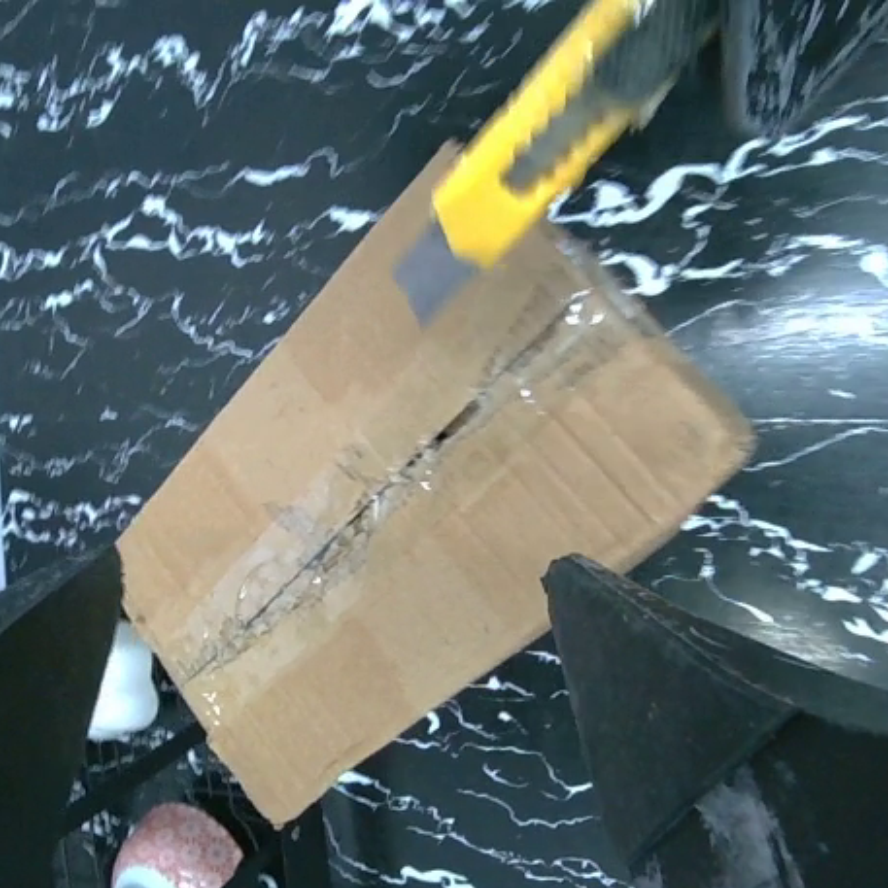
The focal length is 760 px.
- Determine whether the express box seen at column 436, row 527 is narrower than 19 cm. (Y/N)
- Y
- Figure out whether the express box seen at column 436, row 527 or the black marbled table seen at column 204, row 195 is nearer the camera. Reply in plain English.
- The closer one is the express box.
